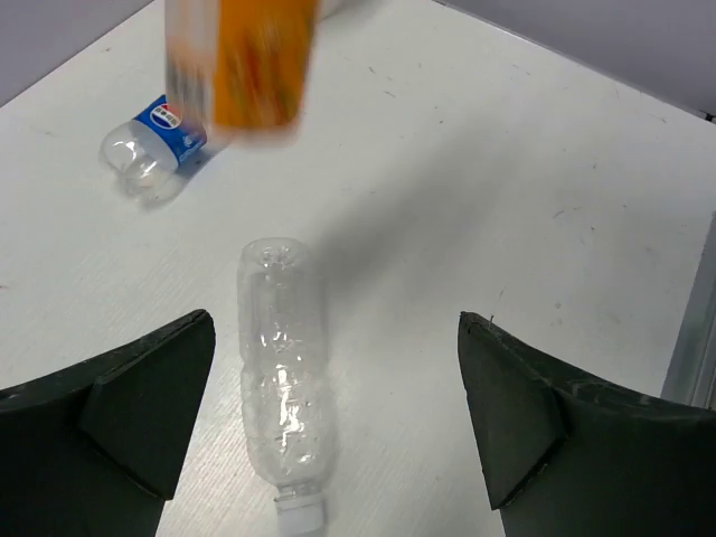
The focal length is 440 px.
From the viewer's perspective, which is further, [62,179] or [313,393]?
[62,179]

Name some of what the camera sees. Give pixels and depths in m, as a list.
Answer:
- orange bottle (252,62): 0.182 m
- blue-labelled bottle (151,147): 0.396 m

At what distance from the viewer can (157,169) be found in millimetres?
414

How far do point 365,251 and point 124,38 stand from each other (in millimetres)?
397

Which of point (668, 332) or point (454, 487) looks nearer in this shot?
point (454, 487)

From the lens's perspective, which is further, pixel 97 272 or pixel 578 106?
pixel 578 106

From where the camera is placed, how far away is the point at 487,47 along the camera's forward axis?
21.73 inches

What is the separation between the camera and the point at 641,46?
0.544 metres

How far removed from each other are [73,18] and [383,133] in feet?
1.203

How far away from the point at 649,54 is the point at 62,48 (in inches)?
27.63

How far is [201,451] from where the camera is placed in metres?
0.332

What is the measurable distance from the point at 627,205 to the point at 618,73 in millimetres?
240

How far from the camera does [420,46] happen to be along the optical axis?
54.5 cm

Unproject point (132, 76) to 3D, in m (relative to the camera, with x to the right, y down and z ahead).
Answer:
(-0.246, -0.222, 0.492)

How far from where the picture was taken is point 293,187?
1.448 ft

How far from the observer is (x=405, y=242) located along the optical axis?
1.386ft

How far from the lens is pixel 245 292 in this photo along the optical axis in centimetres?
39.0

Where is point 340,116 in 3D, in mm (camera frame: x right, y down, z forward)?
(-10, -173, 486)
